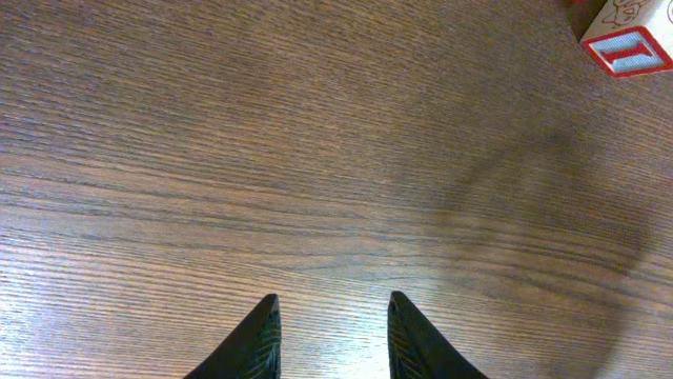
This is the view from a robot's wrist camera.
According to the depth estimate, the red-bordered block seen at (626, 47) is 15.6 cm from the camera.
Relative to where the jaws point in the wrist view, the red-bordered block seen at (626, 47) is 6.3 cm up.
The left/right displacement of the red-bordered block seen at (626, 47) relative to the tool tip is 13.4 cm to the right.
